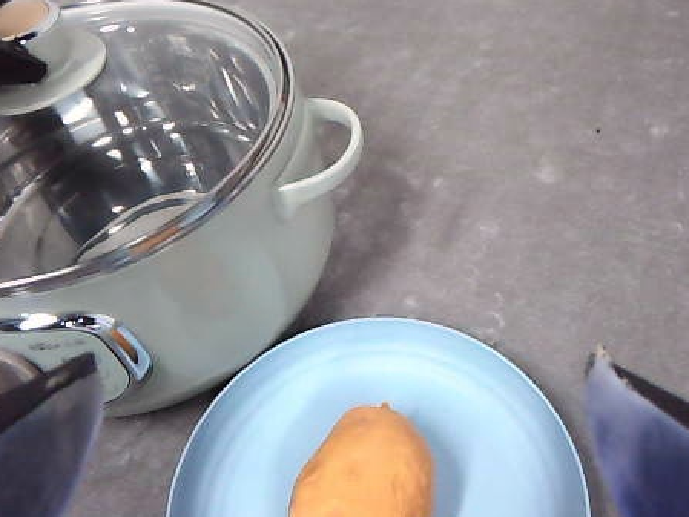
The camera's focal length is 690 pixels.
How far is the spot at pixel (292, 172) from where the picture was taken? 0.346 m.
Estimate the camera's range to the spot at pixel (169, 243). 0.309 m.
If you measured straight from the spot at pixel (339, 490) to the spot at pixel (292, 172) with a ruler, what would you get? 0.152 m.
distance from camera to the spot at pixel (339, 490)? 0.301 m.
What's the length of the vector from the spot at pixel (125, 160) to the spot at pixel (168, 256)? 0.189 m.
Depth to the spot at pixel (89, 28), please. 0.418 m.
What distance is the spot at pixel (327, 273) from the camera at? 0.453 m.
